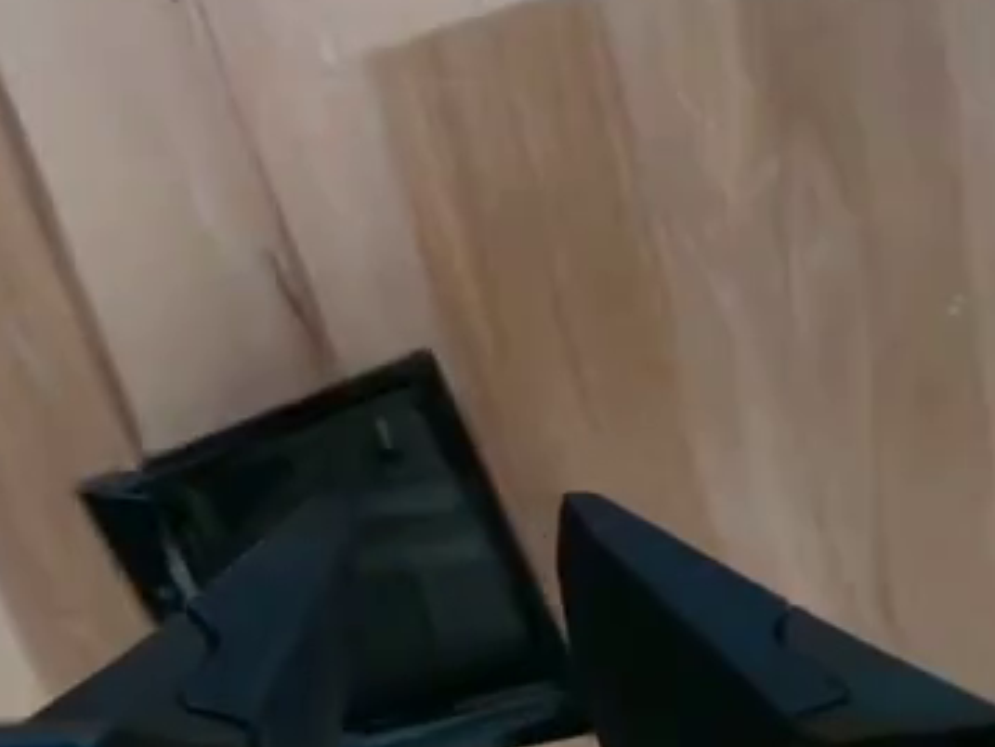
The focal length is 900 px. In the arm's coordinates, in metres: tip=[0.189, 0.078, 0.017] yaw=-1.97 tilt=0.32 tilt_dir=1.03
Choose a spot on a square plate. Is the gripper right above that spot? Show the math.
Square plate: at (436, 539)
Spot straight below the gripper: (513, 432)
Offset right in the image ≈ -0.009 m
Offset up in the image ≈ -0.015 m
Image right, in the arm's axes = (cos(yaw), sin(yaw)) = (cos(-1.97), sin(-1.97)) = (-0.389, -0.921)
Image up, in the arm's axes = (-sin(yaw), cos(yaw)) = (0.921, -0.389)
Move = offset right · image right + offset up · image up = -0.009 · (-0.389, -0.921) + (-0.015) · (0.921, -0.389) = (-0.010, 0.014) m
Goal = tip + move = (0.189, 0.078) + (-0.010, 0.014) = (0.179, 0.092) m
Length of the move = √((-0.010)² + 0.014²) = 0.017 m
Lined up (within 0.02 m)? 0.017 < 0.02, so yes
